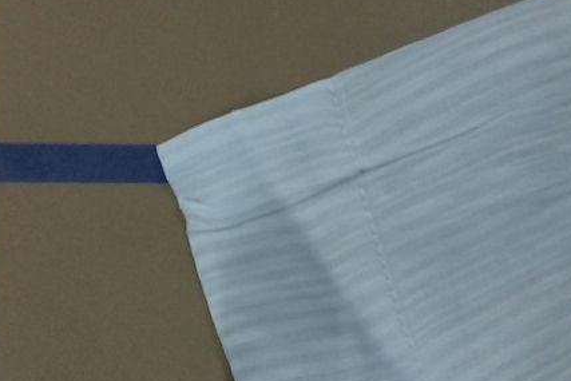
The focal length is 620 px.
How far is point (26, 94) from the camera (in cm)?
15.6
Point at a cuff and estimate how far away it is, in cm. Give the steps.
Position in the image: (288, 257)
Opposite edges: (222, 342), (387, 289)
Span in pixels = √((387 - 222)² + (342 - 289)²) = 173 px
True span ≈ 4.5 cm
Distance = focal length · true span / span in pixels = 620 · 4.5 / 173 = 16.1 cm
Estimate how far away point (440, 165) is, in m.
0.163
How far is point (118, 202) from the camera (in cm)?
15.8
